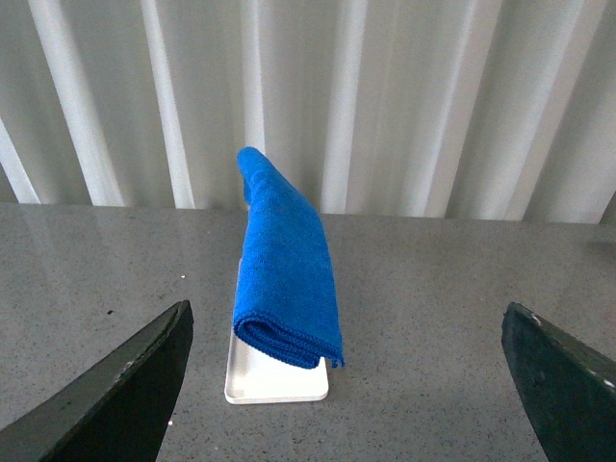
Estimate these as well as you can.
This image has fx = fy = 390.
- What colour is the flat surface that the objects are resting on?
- Grey
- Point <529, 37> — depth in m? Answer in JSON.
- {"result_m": 0.587}
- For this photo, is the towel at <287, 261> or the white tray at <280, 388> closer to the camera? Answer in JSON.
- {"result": "towel"}
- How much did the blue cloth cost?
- Can't tell from the photo
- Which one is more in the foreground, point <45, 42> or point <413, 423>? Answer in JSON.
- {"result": "point <413, 423>"}
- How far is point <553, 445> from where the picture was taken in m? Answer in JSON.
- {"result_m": 0.081}
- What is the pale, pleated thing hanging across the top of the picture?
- Curtain
